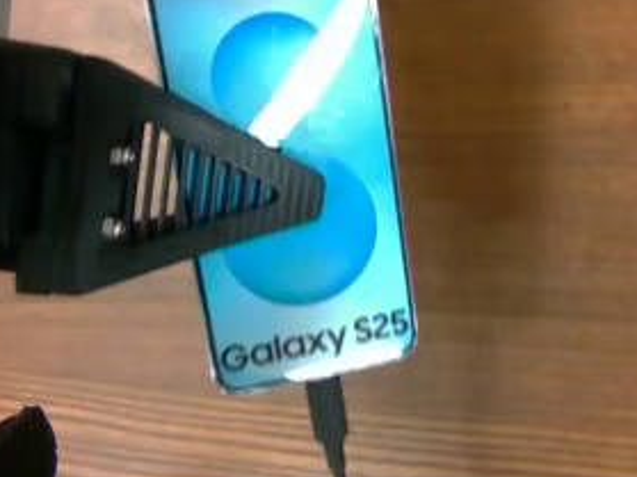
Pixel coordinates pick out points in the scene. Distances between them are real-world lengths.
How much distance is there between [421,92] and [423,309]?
0.094 meters

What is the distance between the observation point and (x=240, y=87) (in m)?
0.234

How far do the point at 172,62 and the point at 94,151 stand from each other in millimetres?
54

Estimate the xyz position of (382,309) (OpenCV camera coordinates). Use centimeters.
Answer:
(2.2, 2.3, 25.0)

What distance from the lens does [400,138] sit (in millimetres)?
320

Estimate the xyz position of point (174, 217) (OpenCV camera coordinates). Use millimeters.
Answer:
(-39, -6, 214)

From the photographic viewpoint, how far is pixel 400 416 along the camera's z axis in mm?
334

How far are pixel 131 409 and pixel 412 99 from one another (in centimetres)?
21.0

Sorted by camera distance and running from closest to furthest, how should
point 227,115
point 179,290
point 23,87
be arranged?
point 23,87 → point 227,115 → point 179,290

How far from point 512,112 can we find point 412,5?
0.064 m

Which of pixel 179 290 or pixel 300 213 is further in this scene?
pixel 179 290

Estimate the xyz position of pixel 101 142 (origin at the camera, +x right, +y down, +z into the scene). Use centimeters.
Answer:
(-5.3, -2.4, 19.1)

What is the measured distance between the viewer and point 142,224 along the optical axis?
209 mm

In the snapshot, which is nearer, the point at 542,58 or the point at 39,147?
the point at 39,147

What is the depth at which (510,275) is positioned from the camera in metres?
0.308

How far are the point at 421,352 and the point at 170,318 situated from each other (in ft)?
0.417

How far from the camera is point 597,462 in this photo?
0.991ft

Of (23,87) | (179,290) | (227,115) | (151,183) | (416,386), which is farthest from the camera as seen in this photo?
(179,290)

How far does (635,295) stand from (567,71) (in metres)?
0.095

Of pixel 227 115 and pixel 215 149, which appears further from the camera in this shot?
pixel 227 115

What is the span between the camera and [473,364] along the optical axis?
318mm

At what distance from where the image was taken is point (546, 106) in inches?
11.57

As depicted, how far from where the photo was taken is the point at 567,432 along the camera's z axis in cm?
30.5
